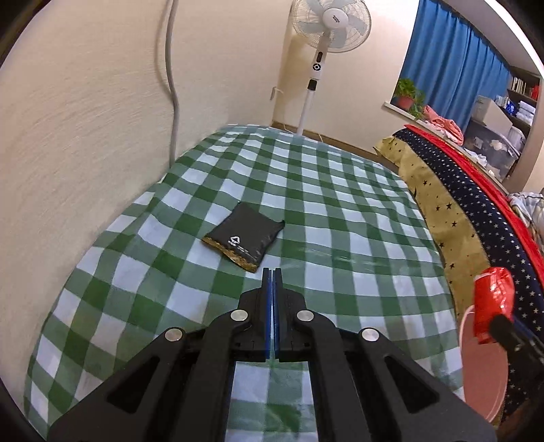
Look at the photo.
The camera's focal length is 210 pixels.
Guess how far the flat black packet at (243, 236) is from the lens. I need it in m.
About 0.221 m
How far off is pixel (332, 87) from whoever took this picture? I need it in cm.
About 114.6 cm
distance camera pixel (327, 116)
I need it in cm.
About 129.0 cm
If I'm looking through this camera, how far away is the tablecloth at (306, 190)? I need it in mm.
About 329 mm
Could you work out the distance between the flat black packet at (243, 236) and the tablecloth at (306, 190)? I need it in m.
About 0.151 m
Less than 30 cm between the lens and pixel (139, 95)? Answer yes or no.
Yes
